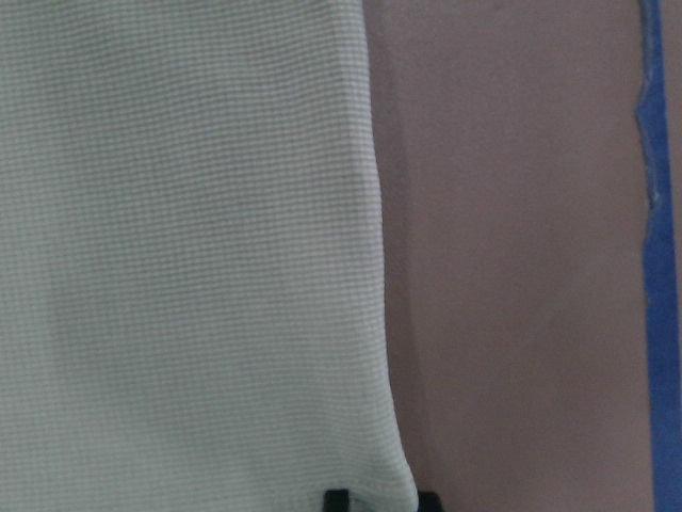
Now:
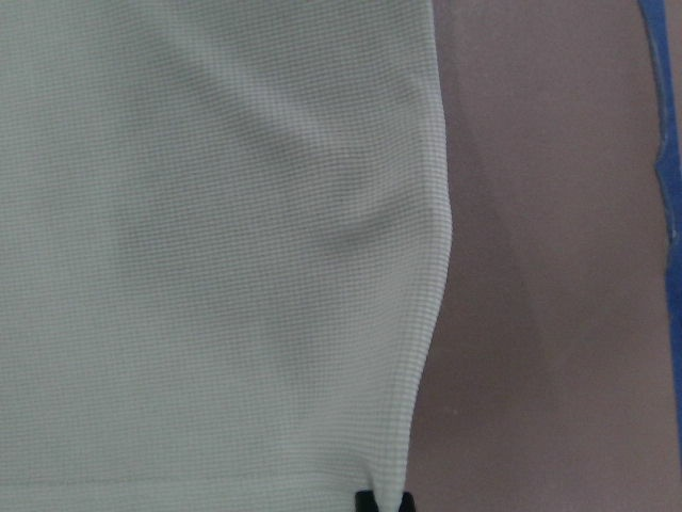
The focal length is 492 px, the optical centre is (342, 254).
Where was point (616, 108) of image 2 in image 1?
[590, 36]
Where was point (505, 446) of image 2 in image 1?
[445, 461]
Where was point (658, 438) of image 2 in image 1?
[628, 448]
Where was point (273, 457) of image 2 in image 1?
[143, 483]
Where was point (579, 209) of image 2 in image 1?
[541, 164]
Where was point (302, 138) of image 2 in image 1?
[186, 59]
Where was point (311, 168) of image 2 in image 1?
[199, 100]
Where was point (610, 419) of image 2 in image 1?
[572, 426]
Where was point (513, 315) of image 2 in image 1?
[457, 297]
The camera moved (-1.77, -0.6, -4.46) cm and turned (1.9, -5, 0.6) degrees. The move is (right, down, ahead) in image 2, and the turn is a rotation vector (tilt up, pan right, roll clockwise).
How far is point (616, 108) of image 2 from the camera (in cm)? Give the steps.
Match in image 1: (590, 36)
Lens distortion: small
Without the rotation = (590, 36) rotated by (-1.9, 5, -0.6) degrees = (640, 42)
Shift in y = 42 − 108 = -66 px
Pixels from centre = 42 − 254 = -212 px
Depth = (focal length × move down − pixels from centre × move ahead) / shift = (492 × (-0.6) − (-212) × (-4.46)) / (-66) = (-295.2 − 945.52) / (-66) = -1240.72 / (-66) = 18.8 cm
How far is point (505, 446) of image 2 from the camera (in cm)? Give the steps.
Match in image 1: (445, 461)
Lens distortion: small
Without the rotation = (445, 461) rotated by (-1.9, 5, -0.6) degrees = (495, 484)
Shift in y = 484 − 446 = 38 px
Pixels from centre = 484 − 254 = 230 px
Depth = (focal length × move down − pixels from centre × move ahead) / shift = (492 × (-0.6) − 230 × (-4.46)) / 38 = (-295.2 − (-1025.8)) / 38 = 730.6 / 38 = 19.2 cm
